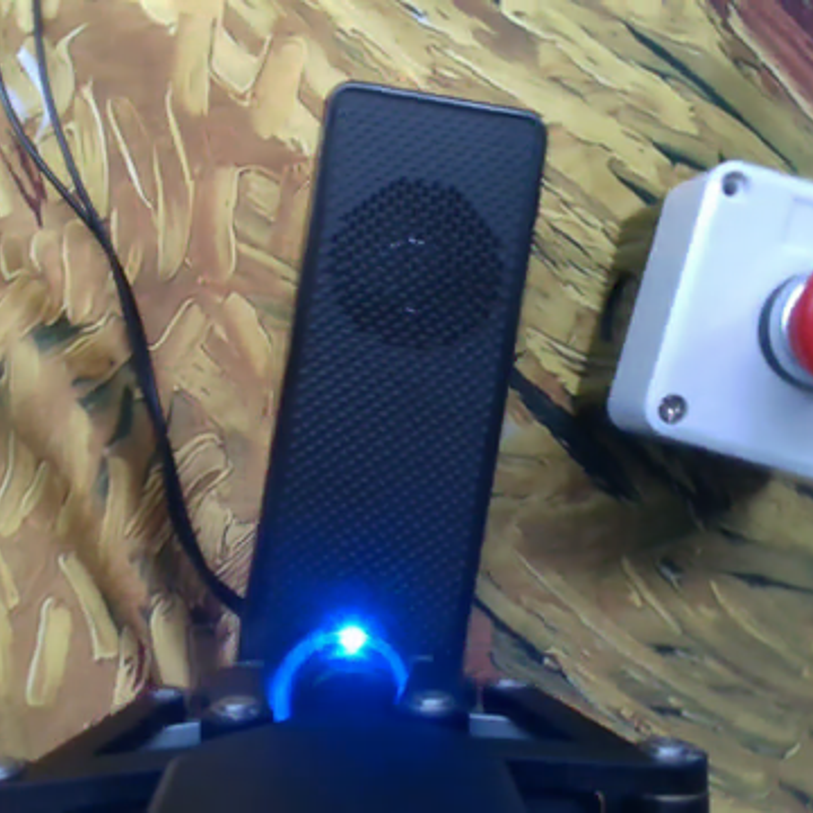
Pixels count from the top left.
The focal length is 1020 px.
Side to side, the width of the speaker near (427,170) is about 0.056 m.
Lengthwise, the speaker near (427,170) comes in at around 0.138 m.
